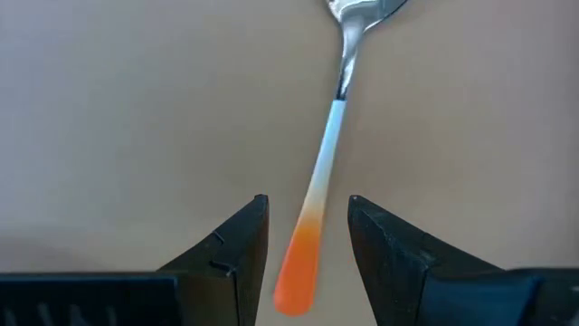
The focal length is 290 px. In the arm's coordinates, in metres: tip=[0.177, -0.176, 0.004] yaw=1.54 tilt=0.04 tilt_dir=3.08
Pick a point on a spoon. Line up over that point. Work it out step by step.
Spoon: at (327, 172)
Spot straight below the gripper: (311, 187)
Error right in the image ≈ 0.008 m
Error up in the image ≈ 0.006 m
Image right, in the arm's axes = (cos(yaw), sin(yaw)) = (cos(1.54), sin(1.54)) = (0.031, 1.000)
Image up, in the arm's axes = (-sin(yaw), cos(yaw)) = (-1.000, 0.031)
Move = error right * image right + error up * image up = 0.008 * (0.031, 1.000) + 0.006 * (-1.000, 0.031) = (-0.006, 0.008) m
New position = tip + move = (0.177, -0.176) + (-0.006, 0.008) = (0.171, -0.168) m
Length of the move = sqrt((-0.006)^2 + 0.008^2) = 0.010 m
Lined up before moving (within 0.02 m)? 0.010 < 0.02, so yes
